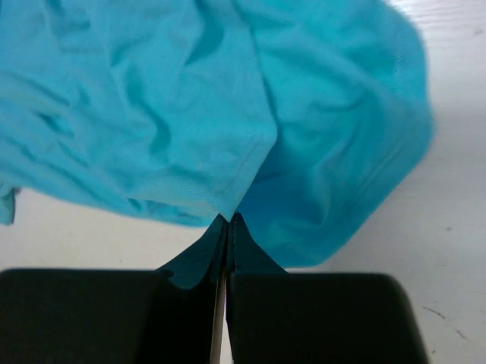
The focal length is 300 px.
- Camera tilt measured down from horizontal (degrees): 62
